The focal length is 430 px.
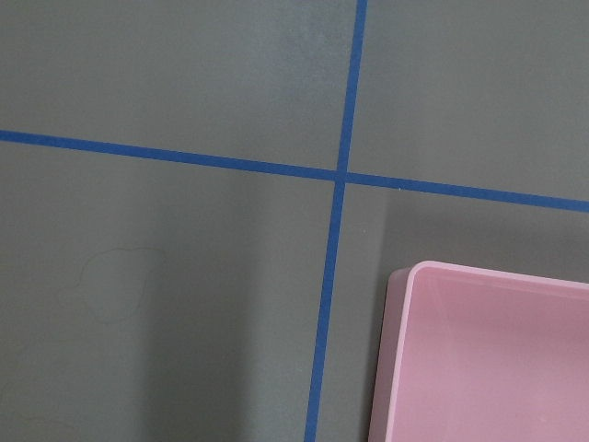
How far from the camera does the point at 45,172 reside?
0.41m

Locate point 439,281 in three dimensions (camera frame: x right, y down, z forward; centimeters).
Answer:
(13.3, 5.7, 39.5)

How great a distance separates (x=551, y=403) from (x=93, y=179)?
475 millimetres

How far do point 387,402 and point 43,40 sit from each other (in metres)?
0.45

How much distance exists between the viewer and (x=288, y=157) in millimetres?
407

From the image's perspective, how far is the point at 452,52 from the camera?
414mm

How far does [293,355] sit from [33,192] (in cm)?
29.0

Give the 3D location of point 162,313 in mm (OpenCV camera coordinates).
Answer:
(-124, 87, 396)

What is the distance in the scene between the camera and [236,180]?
1.330 ft

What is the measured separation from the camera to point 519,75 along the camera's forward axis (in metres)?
0.41

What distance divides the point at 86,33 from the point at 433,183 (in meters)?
0.37

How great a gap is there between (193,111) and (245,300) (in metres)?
0.19

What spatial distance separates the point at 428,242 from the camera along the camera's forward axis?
1.315 feet

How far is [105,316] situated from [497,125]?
0.41 metres

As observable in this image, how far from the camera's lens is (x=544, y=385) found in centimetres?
38.9

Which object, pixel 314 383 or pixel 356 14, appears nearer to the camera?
pixel 314 383

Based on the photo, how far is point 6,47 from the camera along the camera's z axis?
0.41 meters

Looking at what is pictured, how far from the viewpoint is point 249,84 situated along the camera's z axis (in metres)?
0.41

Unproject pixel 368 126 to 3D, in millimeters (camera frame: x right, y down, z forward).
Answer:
(70, -89, 409)
